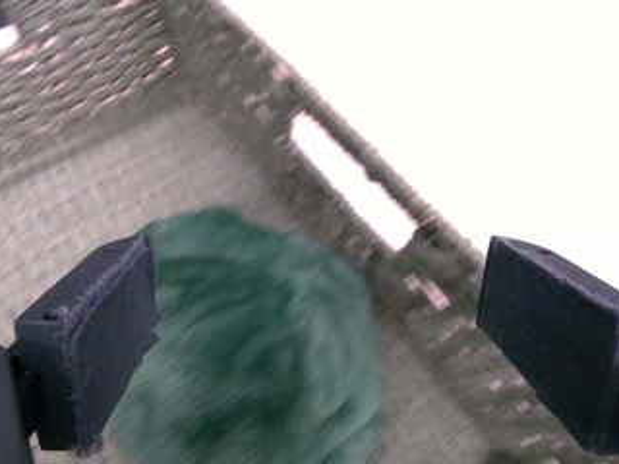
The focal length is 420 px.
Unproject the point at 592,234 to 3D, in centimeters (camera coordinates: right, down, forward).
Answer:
(19.3, 0.2, 30.0)

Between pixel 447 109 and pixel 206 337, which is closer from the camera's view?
pixel 206 337

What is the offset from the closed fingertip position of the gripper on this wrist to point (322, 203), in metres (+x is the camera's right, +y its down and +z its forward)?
(0.005, -0.023, 0.124)

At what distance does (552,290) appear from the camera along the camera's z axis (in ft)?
0.26

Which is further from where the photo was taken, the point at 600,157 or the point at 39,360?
the point at 600,157

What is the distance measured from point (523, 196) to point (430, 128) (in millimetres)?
83

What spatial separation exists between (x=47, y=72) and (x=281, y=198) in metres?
0.17

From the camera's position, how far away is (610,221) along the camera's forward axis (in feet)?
1.01

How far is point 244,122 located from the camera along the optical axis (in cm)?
26.3

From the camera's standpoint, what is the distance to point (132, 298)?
0.09m

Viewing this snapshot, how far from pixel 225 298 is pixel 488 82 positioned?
0.29 meters

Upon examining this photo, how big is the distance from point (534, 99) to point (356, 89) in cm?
14.7

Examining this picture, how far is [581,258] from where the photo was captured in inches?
11.45

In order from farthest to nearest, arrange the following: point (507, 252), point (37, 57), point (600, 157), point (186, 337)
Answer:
point (600, 157), point (37, 57), point (186, 337), point (507, 252)

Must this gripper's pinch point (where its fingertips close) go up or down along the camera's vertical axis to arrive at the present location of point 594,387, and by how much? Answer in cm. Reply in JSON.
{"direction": "down", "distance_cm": 1.8}

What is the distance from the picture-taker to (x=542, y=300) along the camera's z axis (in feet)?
0.27

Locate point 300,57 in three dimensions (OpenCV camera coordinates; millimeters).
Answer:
(-8, -148, 354)

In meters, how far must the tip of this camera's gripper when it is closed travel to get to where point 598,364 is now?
0.06

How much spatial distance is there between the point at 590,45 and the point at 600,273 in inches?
9.12

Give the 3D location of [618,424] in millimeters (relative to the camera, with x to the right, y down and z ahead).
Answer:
(50, 31, 71)

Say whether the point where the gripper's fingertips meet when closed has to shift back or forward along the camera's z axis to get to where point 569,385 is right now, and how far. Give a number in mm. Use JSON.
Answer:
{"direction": "back", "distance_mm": 36}

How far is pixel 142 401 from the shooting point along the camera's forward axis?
0.19 m

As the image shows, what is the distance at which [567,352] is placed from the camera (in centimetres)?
7.8

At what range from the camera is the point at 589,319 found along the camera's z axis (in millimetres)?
73

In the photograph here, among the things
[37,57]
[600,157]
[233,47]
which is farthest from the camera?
[600,157]

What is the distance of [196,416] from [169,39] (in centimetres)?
24.9
